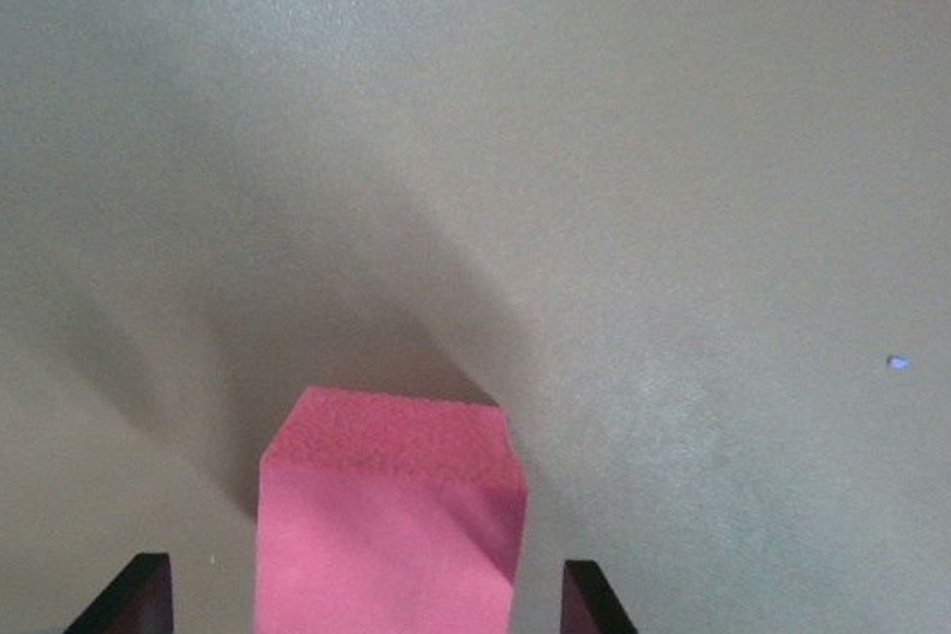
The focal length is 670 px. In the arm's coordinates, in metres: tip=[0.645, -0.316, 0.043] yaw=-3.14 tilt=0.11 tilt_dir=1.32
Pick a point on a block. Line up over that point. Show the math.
Block: at (386, 569)
Going straight down, the gripper lands at: (368, 594)
Offset right in the picture ≈ 0.006 m
Offset up in the picture ≈ 0.014 m
Picture right, in the arm's axes = (cos(yaw), sin(yaw)) = (cos(-3.14), sin(-3.14)) = (-1.000, -0.002)
Picture up, in the arm's axes = (-sin(yaw), cos(yaw)) = (0.002, -1.000)
Move = offset right · picture right + offset up · picture up = 0.006 · (-1.000, -0.002) + 0.014 · (0.002, -1.000) = (-0.006, -0.014) m
Target = tip + move = (0.645, -0.316) + (-0.006, -0.014) = (0.639, -0.330) m
Distance to move = √((-0.006)² + (-0.014)²) = 0.015 m
Already lined up (within 0.02 m)? 0.015 < 0.02, so yes
